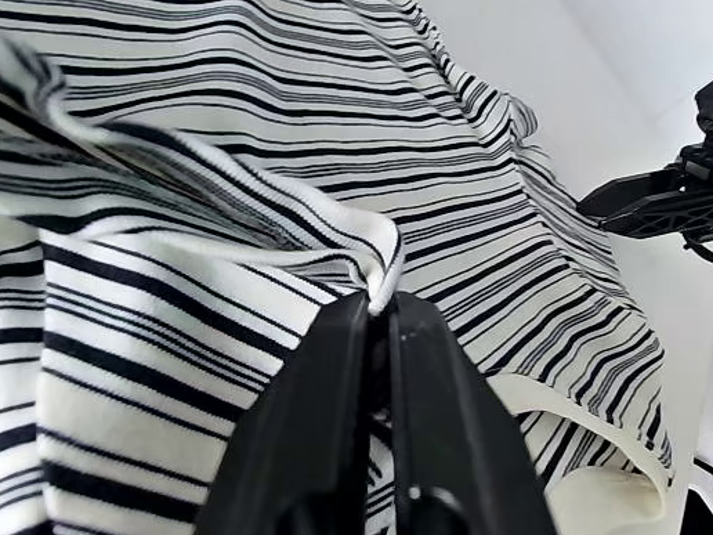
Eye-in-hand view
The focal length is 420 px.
The point at x=388, y=60 is how far from the point at x=401, y=180?
Options: 43.7 centimetres | 92.9 centimetres | 20.6 centimetres | 9.7 centimetres
9.7 centimetres
Order the point at x=388, y=60 and the point at x=493, y=289 by distance to the camera: which is closest?
Options: the point at x=493, y=289 | the point at x=388, y=60
the point at x=493, y=289
Which object has the greater depth, the point at x=484, y=129 or the point at x=422, y=166?
Options: the point at x=484, y=129 | the point at x=422, y=166
the point at x=484, y=129
From where the camera is, is the point at x=401, y=180 the more distant one compared to the point at x=115, y=331?
Options: Yes | No
Yes
Camera distance of the point at x=225, y=289?
Options: 10.7 centimetres | 72.5 centimetres | 20.2 centimetres | 38.3 centimetres
10.7 centimetres
Distance, the point at x=493, y=289 to the point at x=484, y=129?
Options: 12.3 centimetres | 23.5 centimetres | 85.2 centimetres | 44.7 centimetres
12.3 centimetres
